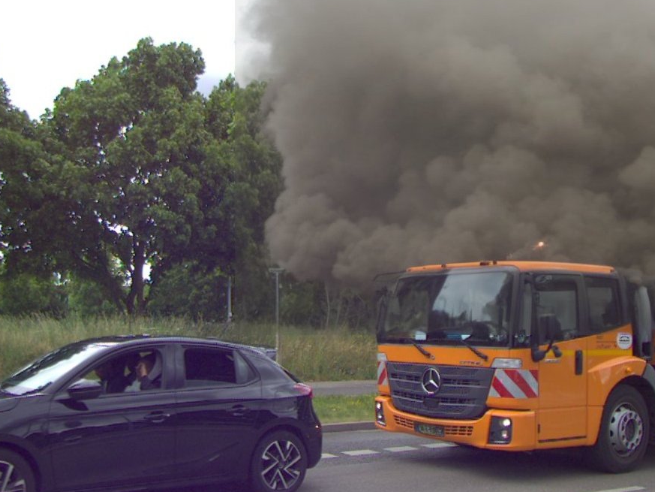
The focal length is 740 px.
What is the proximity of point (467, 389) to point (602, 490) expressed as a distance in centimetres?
161

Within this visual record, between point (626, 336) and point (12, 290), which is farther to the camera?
point (12, 290)

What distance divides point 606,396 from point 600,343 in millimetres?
564

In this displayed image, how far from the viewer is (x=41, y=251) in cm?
2440

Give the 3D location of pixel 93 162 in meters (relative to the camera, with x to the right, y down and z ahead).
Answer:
(-6.62, -2.29, 20.56)

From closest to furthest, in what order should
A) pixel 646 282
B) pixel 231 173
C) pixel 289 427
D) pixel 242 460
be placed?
pixel 242 460 < pixel 289 427 < pixel 646 282 < pixel 231 173

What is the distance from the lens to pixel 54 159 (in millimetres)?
19873

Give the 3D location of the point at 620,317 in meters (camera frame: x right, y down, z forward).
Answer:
(3.30, 0.81, 8.94)

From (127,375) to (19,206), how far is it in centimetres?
1588

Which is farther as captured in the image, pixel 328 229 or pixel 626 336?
pixel 328 229

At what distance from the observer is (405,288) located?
33.3 feet

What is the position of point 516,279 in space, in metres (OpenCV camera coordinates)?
(2.31, 0.42, 9.64)

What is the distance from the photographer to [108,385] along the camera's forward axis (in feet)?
21.6

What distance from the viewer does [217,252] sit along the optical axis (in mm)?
26211

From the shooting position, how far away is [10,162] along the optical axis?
18722 millimetres

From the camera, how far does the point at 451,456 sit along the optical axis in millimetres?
8791

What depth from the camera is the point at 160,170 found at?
20118 millimetres

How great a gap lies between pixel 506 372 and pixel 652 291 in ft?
8.62

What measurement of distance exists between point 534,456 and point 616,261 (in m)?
2.35

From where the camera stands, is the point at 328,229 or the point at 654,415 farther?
the point at 328,229

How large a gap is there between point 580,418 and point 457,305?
2379 millimetres

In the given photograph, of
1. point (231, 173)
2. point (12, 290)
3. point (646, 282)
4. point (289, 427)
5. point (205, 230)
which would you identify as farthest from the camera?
point (12, 290)

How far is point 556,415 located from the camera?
8.06 meters
